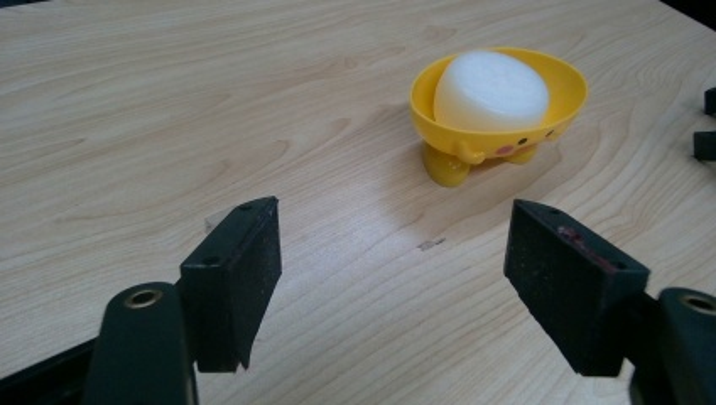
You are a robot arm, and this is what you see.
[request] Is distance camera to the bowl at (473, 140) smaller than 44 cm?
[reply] yes
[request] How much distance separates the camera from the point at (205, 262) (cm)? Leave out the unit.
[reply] 6.8
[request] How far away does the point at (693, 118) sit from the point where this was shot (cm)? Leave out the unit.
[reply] 32.3
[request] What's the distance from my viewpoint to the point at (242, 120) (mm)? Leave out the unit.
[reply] 263
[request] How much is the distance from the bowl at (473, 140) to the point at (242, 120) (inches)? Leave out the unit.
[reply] 6.3
